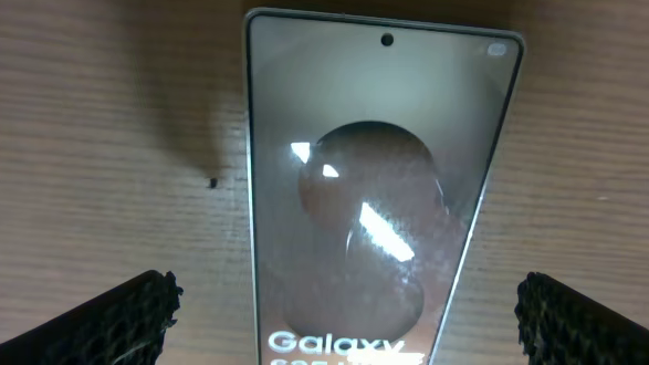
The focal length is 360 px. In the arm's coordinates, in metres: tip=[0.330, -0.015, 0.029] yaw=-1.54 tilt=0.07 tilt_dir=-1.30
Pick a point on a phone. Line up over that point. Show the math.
Phone: at (380, 93)
Going straight down, the gripper lands at: (339, 229)
Offset right in the image: about 0.011 m
Offset up in the image: about 0.046 m
Image right, in the arm's axes = (cos(yaw), sin(yaw)) = (cos(-1.54), sin(-1.54)) = (0.031, -1.000)
Image up, in the arm's axes = (-sin(yaw), cos(yaw)) = (1.000, 0.031)
Move = offset right * image right + offset up * image up = 0.011 * (0.031, -1.000) + 0.046 * (1.000, 0.031) = (0.046, -0.010) m
Goal = tip + move = (0.330, -0.015) + (0.046, -0.010) = (0.376, -0.025) m
Length of the move = sqrt(0.046^2 + (-0.010)^2) = 0.047 m
Already lined up (within 0.02 m)? 0.047 >= 0.02, so no
